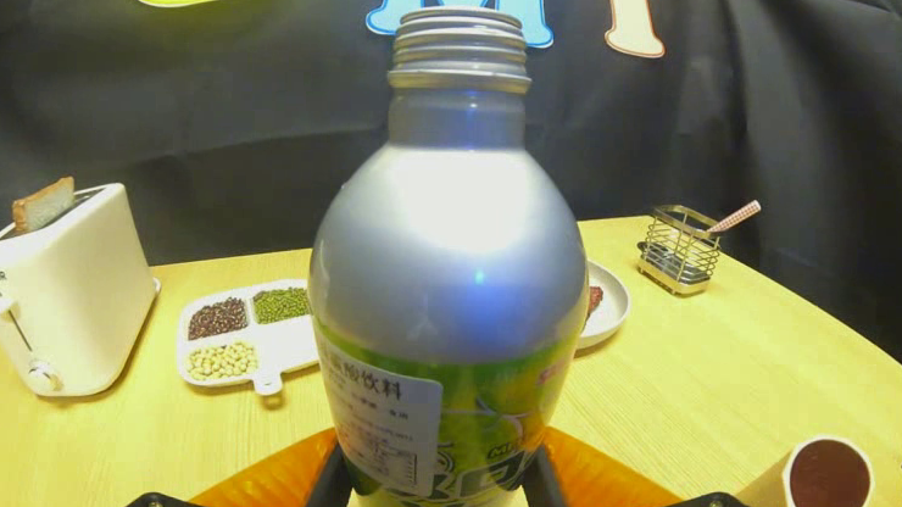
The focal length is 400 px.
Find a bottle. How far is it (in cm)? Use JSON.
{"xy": [446, 265], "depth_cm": 6.9}
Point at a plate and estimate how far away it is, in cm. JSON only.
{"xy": [608, 283], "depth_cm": 43.6}
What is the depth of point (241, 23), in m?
0.421
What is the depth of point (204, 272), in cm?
47.4
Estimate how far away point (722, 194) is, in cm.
88.4
